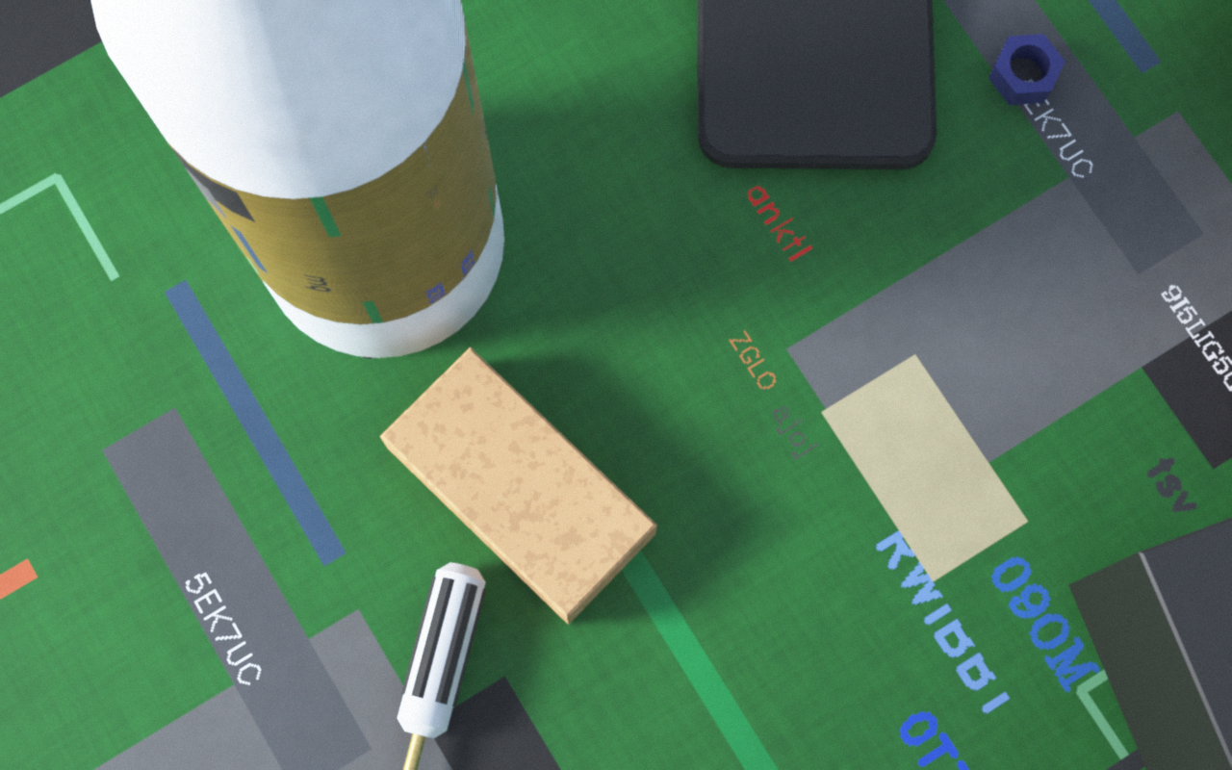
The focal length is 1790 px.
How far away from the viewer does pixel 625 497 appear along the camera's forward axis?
1.701 ft

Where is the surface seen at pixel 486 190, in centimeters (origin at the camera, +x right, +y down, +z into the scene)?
(-3.5, -5.3, 48.9)

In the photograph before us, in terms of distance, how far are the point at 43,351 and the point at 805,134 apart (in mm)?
245

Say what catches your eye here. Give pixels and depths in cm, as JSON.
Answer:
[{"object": "nut", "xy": [1035, 53], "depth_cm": 56.6}]

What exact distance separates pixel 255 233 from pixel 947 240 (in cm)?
22.6

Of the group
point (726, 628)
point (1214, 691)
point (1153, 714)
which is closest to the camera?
point (1214, 691)

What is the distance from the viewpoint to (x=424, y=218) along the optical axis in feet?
1.46

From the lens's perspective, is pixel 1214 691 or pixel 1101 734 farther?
pixel 1101 734

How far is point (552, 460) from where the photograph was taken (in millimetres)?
521

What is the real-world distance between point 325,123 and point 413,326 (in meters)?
0.16

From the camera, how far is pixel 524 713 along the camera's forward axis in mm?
525

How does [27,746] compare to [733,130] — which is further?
[733,130]

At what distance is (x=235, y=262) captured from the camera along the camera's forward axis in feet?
1.82

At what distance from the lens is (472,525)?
517 millimetres

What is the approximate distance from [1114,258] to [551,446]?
18.6 cm

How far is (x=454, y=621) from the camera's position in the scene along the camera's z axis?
1.692ft

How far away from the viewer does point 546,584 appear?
0.51 m

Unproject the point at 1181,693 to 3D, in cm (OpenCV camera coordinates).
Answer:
(14.8, 8.1, 46.7)
